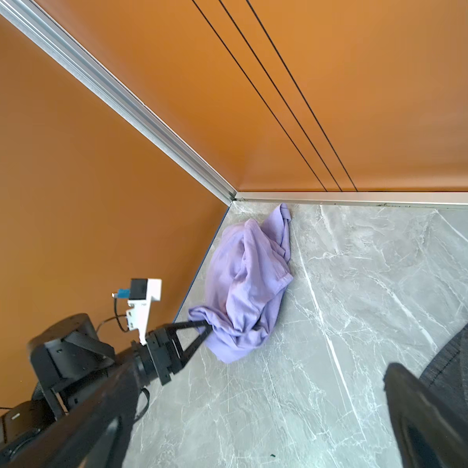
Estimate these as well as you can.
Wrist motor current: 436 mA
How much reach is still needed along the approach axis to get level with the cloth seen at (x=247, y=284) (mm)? 316mm
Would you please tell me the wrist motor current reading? The wrist motor current is 436 mA.
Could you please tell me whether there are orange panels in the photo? Yes, there are orange panels in the photo.
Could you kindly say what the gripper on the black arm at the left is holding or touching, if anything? A crumpled purple cloth
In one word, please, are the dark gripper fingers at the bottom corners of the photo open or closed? Open
